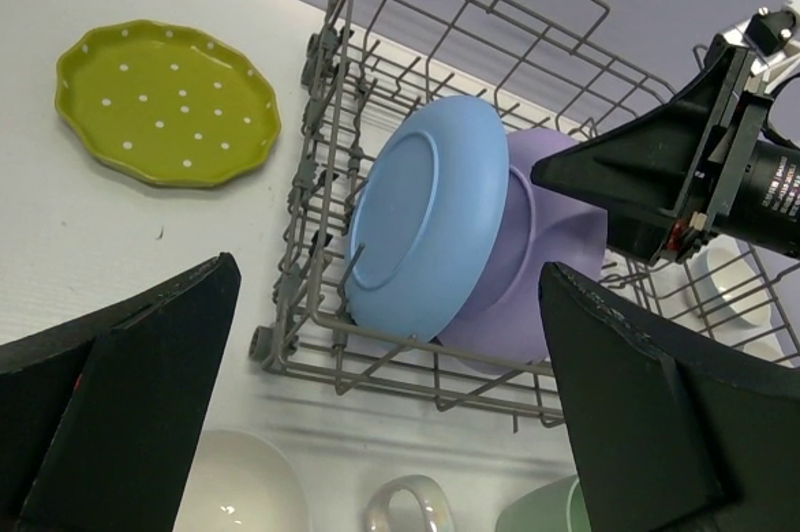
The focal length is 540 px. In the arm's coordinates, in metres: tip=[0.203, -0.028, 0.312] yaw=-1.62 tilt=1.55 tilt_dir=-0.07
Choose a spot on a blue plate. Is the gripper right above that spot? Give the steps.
Blue plate: at (426, 221)
Spot straight below the gripper: (186, 474)
Offset right in the picture ≈ 0.083 m
Offset up in the picture ≈ 0.125 m
Picture right, in the arm's axes = (cos(yaw), sin(yaw)) = (cos(-1.62), sin(-1.62)) = (-0.049, -0.999)
Picture up, in the arm's axes = (-sin(yaw), cos(yaw)) = (0.999, -0.049)
Move = offset right * picture right + offset up * picture up = 0.083 * (-0.049, -0.999) + 0.125 * (0.999, -0.049) = (0.121, -0.089) m
Goal = tip + move = (0.203, -0.028) + (0.121, -0.089) = (0.324, -0.117) m
Length of the move = sqrt(0.121^2 + (-0.089)^2) = 0.150 m
Lined up (within 0.02 m)? 0.150 >= 0.02, so no
